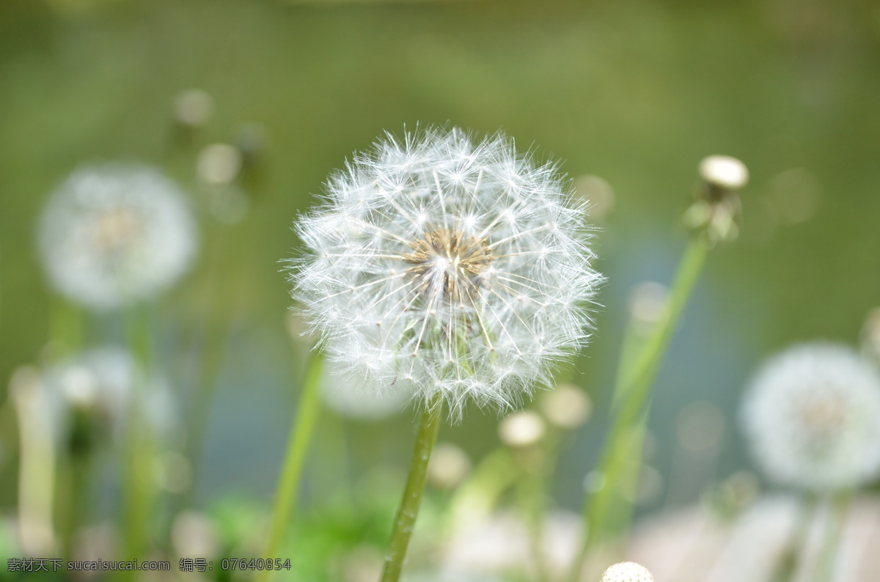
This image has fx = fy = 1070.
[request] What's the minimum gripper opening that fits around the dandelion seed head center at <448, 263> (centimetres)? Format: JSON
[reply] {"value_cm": 1.3}
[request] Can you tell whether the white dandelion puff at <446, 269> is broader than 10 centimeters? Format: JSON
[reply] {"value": false}
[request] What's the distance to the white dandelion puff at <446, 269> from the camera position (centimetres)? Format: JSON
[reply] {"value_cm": 16.3}
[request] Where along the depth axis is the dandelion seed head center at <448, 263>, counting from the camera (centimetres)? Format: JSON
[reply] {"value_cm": 16.4}
